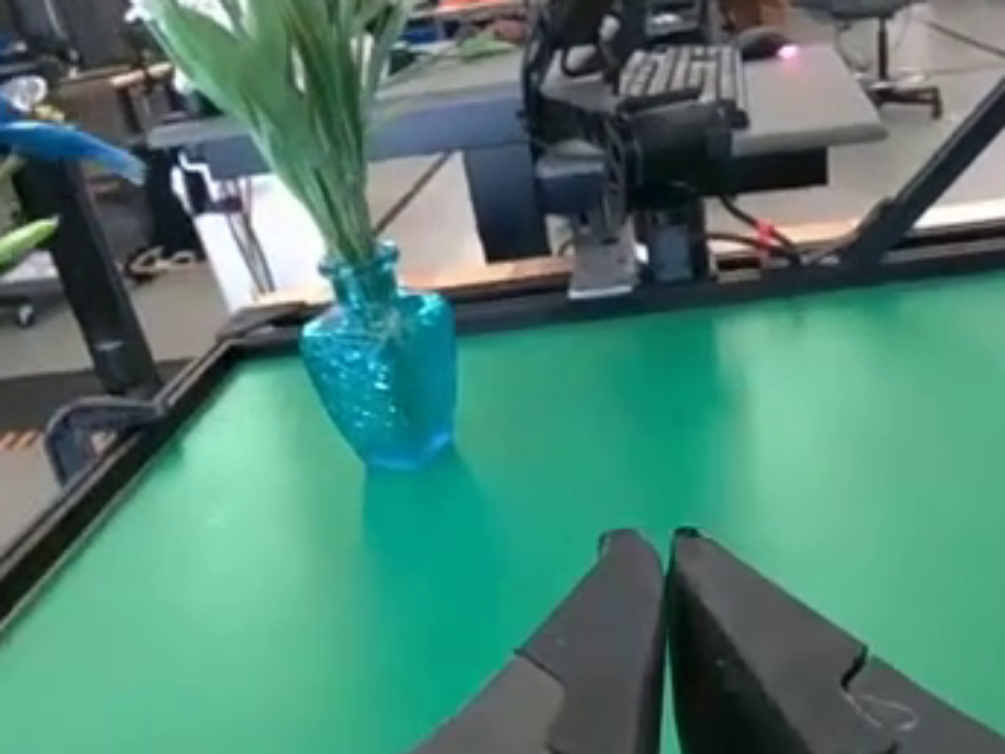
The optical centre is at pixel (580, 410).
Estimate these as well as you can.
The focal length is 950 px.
Along the camera axes (x forward, y right, z down), how far is the teal vase from the camera in each direction? Give signed values in centimeters.
[51.1, -10.8, -3.7]
